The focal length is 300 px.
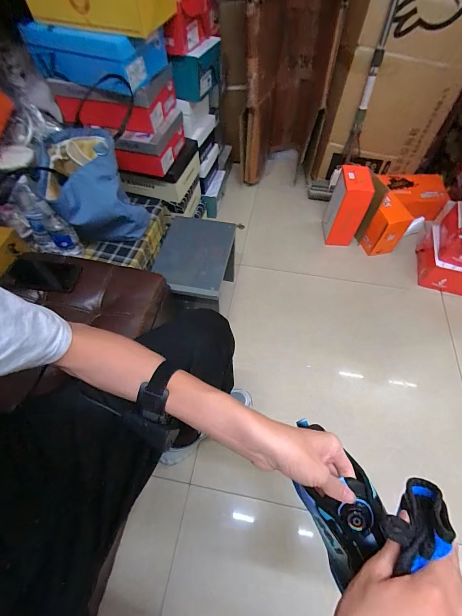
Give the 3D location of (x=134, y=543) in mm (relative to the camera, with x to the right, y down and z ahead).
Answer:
(-238, 582, 729)

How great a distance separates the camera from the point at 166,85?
909mm

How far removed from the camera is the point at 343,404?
36.48 inches

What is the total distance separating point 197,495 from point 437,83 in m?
1.581

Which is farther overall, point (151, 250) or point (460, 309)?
point (460, 309)

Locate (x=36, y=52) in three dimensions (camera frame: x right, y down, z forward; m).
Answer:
(-0.556, -0.729, 0.844)

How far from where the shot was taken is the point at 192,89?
0.981 m

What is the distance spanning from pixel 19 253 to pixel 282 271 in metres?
0.892

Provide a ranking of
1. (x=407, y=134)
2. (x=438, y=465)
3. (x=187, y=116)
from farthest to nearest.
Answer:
(x=407, y=134), (x=187, y=116), (x=438, y=465)

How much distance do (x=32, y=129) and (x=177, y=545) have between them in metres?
1.242

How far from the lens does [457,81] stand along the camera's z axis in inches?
41.15

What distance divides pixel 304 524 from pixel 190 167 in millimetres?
1170

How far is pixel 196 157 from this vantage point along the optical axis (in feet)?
3.594

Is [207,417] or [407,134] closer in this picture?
[207,417]

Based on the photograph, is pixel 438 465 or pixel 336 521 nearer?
pixel 336 521

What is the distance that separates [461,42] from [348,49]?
0.355 metres

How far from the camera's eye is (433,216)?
4.422ft

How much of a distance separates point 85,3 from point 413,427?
1430 millimetres

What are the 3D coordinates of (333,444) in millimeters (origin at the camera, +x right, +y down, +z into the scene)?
(119, 159, 343)

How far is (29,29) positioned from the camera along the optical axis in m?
0.806

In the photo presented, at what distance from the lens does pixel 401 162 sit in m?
1.302

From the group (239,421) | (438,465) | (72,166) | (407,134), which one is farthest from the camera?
(407,134)

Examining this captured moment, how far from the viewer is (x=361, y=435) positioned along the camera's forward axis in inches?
35.11
